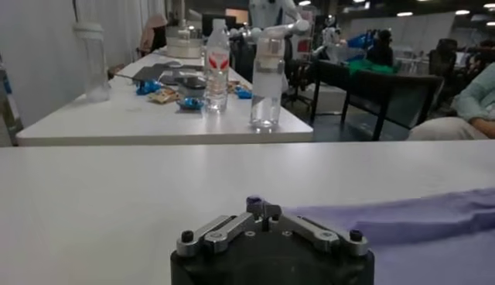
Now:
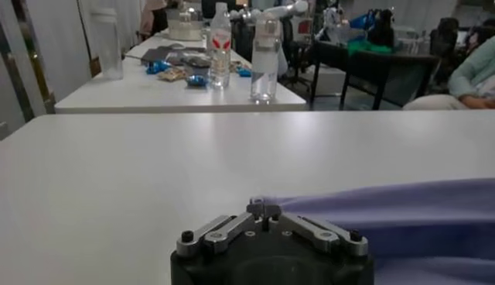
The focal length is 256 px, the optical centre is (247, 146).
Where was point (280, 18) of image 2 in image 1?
[284, 37]
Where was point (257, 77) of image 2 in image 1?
[258, 100]
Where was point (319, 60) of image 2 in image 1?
[319, 78]
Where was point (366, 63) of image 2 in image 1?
[368, 83]
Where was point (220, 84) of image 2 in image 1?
[216, 108]
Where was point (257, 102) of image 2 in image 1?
[258, 130]
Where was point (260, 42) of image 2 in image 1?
[262, 63]
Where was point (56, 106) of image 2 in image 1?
[20, 135]
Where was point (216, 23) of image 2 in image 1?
[214, 41]
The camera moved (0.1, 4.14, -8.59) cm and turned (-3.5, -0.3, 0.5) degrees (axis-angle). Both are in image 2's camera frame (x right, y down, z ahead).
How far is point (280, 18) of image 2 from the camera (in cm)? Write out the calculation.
In image 1: (284, 37)
Lens distortion: small
Without the rotation = (284, 37) rotated by (3.5, 0.3, -0.5) degrees = (285, 18)
Parallax in x = 285 - 280 = 5 px, too small to triangulate
Depth ~ 189.0 cm
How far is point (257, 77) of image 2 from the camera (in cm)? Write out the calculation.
In image 1: (258, 100)
Lens distortion: small
Without the rotation = (258, 100) rotated by (3.5, 0.3, -0.5) degrees = (259, 84)
Parallax in y = 84 - 77 = 7 px, too small to triangulate
Depth ~ 65.3 cm
